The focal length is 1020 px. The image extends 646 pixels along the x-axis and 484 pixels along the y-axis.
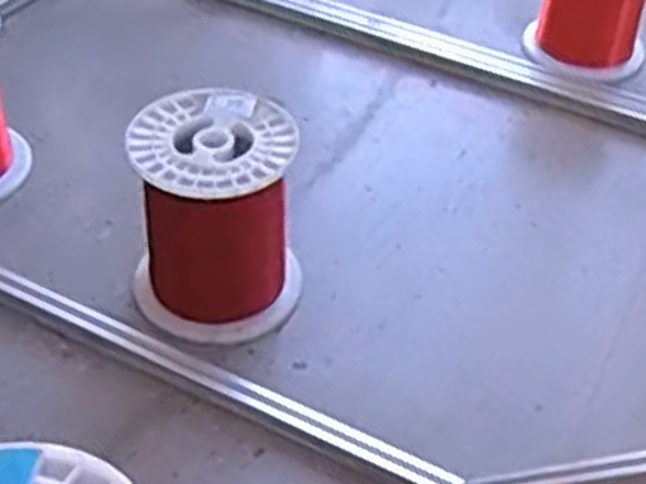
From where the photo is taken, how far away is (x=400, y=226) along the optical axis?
1423 mm

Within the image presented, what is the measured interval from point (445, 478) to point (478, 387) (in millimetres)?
145

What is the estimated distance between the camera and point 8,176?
1.432 m

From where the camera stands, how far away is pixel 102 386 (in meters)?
1.181

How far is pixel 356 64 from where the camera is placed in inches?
67.82

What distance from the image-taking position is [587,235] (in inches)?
56.15

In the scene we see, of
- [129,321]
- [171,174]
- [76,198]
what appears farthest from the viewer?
[76,198]

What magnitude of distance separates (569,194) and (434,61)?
0.365m

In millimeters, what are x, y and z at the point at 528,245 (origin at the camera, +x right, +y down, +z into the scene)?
(285, 5, 1411)

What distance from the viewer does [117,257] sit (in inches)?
54.08

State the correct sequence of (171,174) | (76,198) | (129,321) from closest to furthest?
(171,174) → (129,321) → (76,198)

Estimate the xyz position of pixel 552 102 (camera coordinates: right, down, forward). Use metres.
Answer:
(0.377, -0.229, 1.667)

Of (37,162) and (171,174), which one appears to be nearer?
(171,174)

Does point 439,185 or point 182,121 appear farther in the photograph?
point 439,185

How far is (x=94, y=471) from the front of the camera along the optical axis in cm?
57.9

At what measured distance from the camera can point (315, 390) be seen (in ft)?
3.942

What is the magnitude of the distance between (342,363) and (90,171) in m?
0.498

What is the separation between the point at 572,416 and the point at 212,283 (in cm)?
45.4

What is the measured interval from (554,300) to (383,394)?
0.924ft

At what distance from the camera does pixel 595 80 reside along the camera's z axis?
170.8cm

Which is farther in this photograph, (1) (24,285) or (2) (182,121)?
(1) (24,285)

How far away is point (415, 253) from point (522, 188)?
231 mm

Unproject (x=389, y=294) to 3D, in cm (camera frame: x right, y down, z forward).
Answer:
(8.6, 6.8, 132.4)
